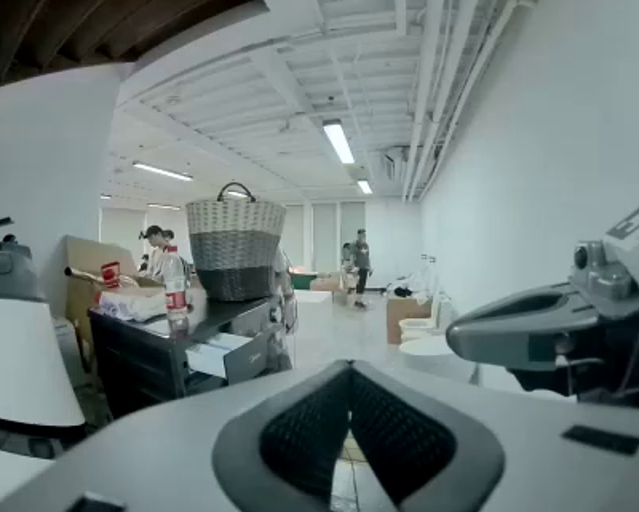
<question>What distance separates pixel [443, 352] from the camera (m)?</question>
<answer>1.76 m</answer>
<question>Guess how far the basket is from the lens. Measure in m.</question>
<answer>0.92 m</answer>
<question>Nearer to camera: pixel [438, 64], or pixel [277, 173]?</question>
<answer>Pixel [438, 64]</answer>
